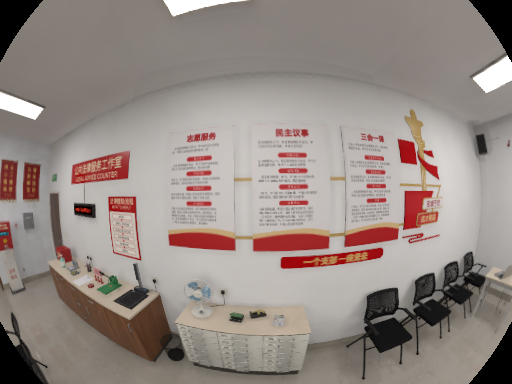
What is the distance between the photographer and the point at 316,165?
4.792 ft

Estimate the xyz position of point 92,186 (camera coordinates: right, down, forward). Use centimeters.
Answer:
(-234.7, -7.9, 169.1)

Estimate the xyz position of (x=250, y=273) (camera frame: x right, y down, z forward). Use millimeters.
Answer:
(-52, 768, 1505)

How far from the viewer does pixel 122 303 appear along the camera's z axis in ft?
3.77

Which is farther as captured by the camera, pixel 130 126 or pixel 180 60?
pixel 130 126

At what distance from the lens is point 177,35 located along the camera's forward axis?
0.87m

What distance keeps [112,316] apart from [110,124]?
240.7cm

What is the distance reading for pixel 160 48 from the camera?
37.99 inches

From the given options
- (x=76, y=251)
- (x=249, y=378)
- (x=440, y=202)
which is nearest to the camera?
(x=249, y=378)

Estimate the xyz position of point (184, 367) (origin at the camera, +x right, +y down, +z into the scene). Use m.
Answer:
(-0.798, 1.959, 1.085)

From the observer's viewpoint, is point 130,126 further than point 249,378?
Yes

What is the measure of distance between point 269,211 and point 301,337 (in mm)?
1158

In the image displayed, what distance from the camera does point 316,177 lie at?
1.46 m

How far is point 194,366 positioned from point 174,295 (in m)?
0.93

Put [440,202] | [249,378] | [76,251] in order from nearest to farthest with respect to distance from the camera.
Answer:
[249,378]
[440,202]
[76,251]

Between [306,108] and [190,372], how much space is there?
305.0 cm

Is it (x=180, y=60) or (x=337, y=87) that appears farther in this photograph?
(x=337, y=87)

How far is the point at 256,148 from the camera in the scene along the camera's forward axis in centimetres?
150.3

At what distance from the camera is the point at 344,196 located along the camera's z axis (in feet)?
4.77

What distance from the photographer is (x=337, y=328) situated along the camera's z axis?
55.72 inches

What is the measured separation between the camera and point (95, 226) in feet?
5.50

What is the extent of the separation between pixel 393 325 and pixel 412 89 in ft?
9.08

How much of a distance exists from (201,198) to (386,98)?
2.36 meters
